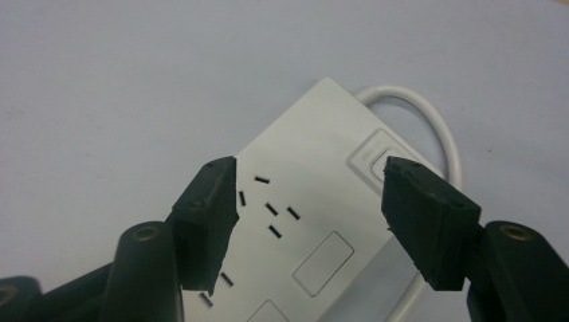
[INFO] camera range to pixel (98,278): 6 cm
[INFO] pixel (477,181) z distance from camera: 17 cm
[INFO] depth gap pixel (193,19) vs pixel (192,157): 3 cm
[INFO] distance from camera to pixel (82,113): 19 cm
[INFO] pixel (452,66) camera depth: 19 cm
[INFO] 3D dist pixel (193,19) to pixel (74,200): 14 cm
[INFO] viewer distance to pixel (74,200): 17 cm
